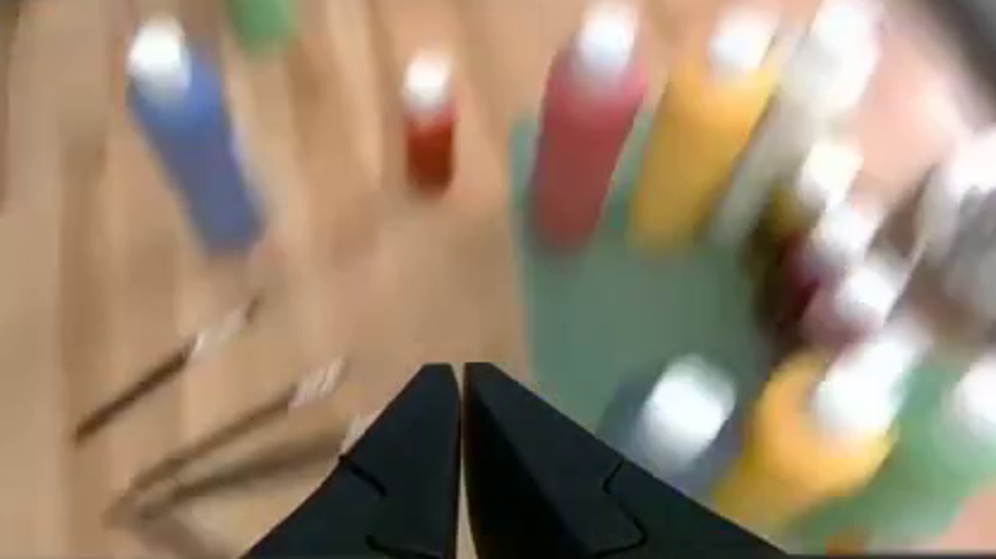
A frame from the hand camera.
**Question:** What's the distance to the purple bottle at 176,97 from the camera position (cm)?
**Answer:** 39.8

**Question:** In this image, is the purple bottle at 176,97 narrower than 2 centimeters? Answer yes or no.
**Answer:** no

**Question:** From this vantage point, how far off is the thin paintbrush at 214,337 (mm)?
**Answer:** 487

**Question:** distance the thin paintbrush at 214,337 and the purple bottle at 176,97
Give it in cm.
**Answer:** 15.8

